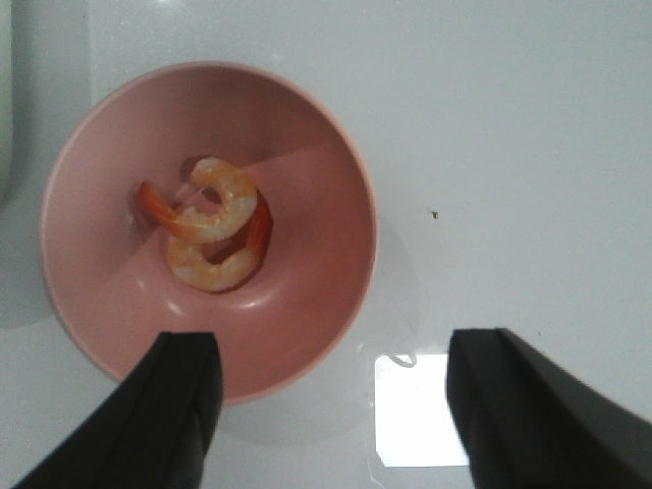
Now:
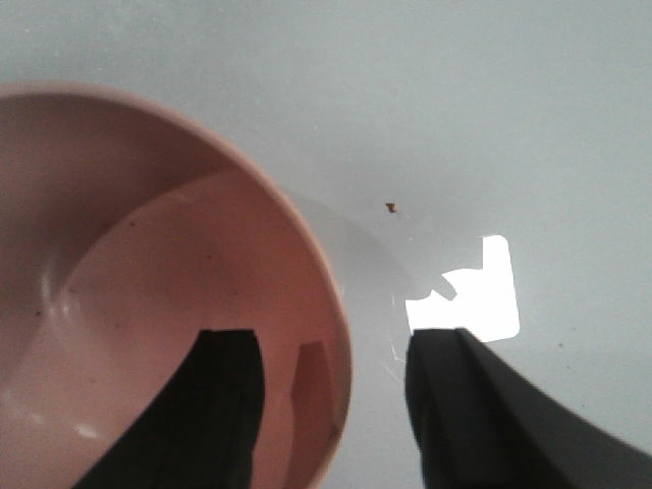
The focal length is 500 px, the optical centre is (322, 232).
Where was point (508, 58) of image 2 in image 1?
[519, 133]
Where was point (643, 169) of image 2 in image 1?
[600, 219]
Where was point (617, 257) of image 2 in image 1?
[580, 276]
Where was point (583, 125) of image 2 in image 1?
[563, 183]
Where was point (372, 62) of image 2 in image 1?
[431, 120]
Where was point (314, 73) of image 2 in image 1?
[393, 121]
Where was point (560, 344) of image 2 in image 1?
[536, 334]
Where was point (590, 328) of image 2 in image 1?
[558, 324]
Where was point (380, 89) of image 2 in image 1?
[434, 138]
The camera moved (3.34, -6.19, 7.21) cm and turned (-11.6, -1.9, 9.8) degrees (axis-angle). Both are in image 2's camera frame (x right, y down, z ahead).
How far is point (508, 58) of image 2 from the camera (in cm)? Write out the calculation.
Same point in image 1: (519, 133)
Lens distortion: small
With the camera's turn undone = (519, 133) rotated by (11.6, 1.9, -9.8) degrees = (523, -17)
Parallax in y = -17 - 58 = -75 px
Pixels from centre = -17 - 232 = -249 px
Depth = (focal length × move down - pixels from centre × move ahead) / parallax = (500 × (-6.19) - (-249) × 7.21) / (-75) = (-3095 - (-1795.29)) / (-75) = -1299.71 / (-75) = 17.3 cm
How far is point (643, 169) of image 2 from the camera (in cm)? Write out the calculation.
Same point in image 1: (600, 219)
Lens distortion: small
With the camera's turn undone = (600, 219) rotated by (11.6, 1.9, -9.8) degrees = (617, 63)
Parallax in y = 63 - 169 = -106 px
Pixels from centre = 63 - 232 = -169 px
Depth = (focal length × move down - pixels from centre × move ahead) / parallax = (500 × (-6.19) - (-169) × 7.21) / (-106) = (-3095 - (-1218.49)) / (-106) = -1876.51 / (-106) = 17.7 cm
